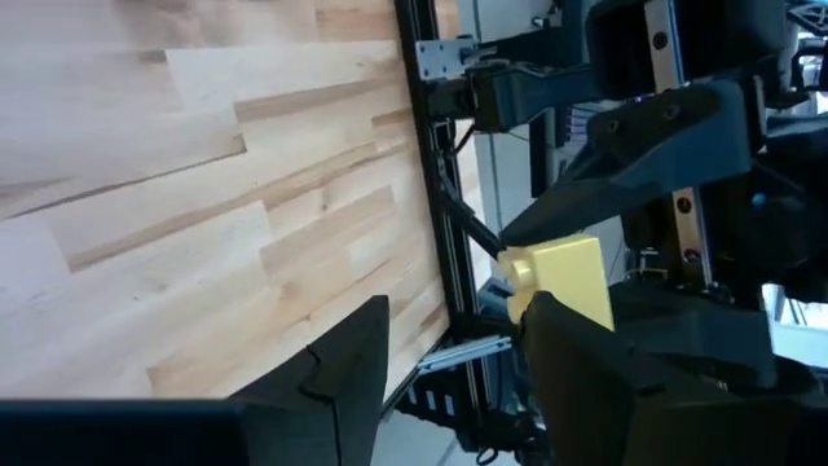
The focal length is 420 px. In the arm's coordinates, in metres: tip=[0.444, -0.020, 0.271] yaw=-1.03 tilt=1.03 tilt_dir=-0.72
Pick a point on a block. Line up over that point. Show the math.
Block: at (559, 277)
Spot straight below the gripper: (55, 248)
Offset right in the picture ≈ 0.024 m
Offset up in the picture ≈ 0.007 m (as if seen from straight overhead; perspective puts the point's pixel below the landing spot)
Picture right, in the arm's axes = (cos(yaw), sin(yaw)) = (cos(-1.03), sin(-1.03)) = (0.515, -0.857)
Picture up, in the arm's axes = (-sin(yaw), cos(yaw)) = (0.857, 0.515)
Move = offset right × picture right + offset up × picture up = 0.024 × (0.515, -0.857) + 0.007 × (0.857, 0.515) = (0.018, -0.017) m
New position = tip + move = (0.444, -0.020) + (0.018, -0.017) = (0.462, -0.037) m
Length of the move = √(0.018² + (-0.017)²) = 0.025 m
Lined up to begin with (within 0.02 m)? 0.025 ≥ 0.02, so no
